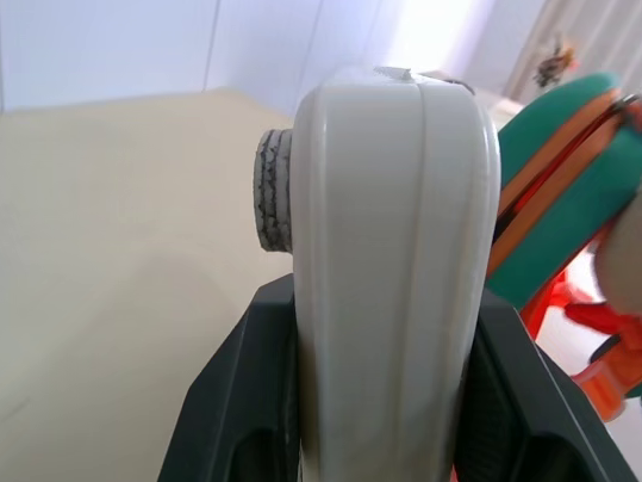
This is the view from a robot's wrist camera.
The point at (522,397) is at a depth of 55 millimeters.
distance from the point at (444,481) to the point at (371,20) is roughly 965 millimeters
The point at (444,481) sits 70 millimeters from the camera.
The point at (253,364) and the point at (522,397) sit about 34 millimeters from each other.
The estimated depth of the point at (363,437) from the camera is 67 millimeters.
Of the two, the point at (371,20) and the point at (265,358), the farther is the point at (371,20).
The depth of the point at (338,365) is 63 millimeters.
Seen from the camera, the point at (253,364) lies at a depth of 61 millimeters.
